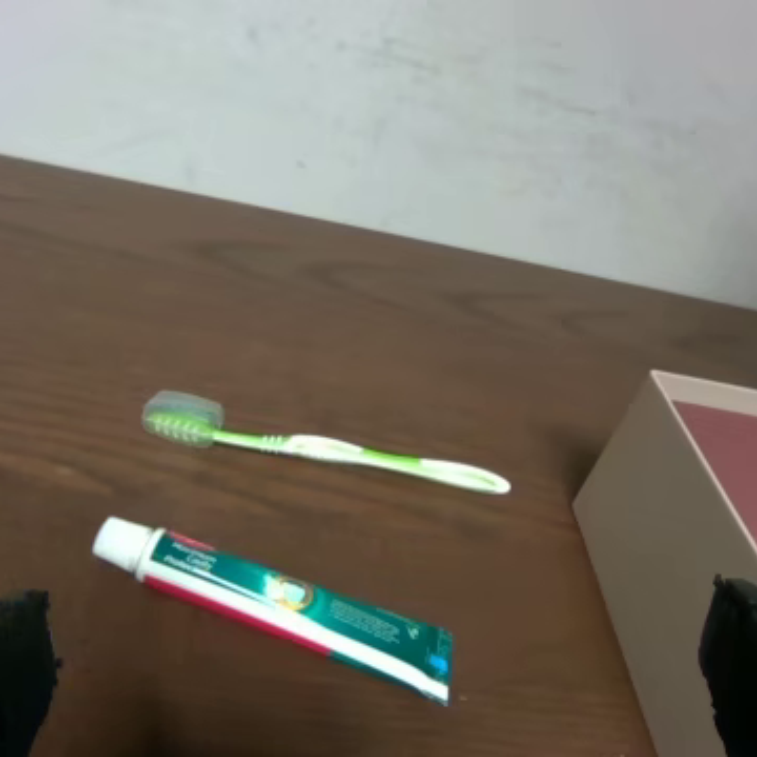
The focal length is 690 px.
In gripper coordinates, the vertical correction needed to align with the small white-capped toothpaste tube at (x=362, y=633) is 5 inches down.
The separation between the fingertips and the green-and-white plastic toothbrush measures 10 inches.
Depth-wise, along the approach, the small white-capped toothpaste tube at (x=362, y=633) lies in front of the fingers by 5 inches.
